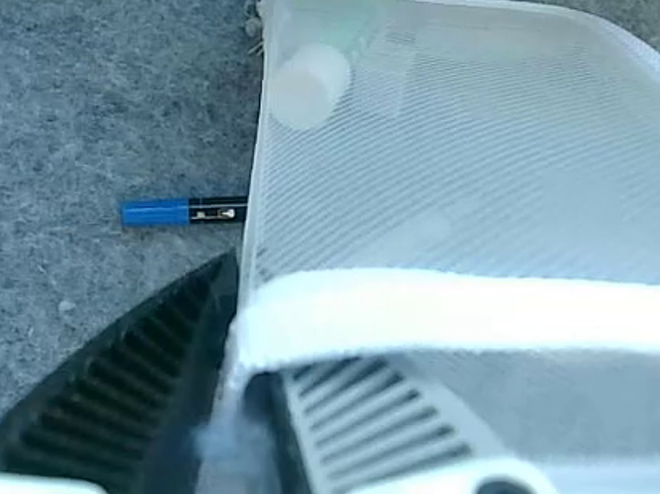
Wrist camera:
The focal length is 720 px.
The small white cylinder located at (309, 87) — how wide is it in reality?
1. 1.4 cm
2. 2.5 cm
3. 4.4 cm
2. 2.5 cm
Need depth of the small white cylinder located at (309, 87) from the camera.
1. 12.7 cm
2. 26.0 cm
2. 26.0 cm
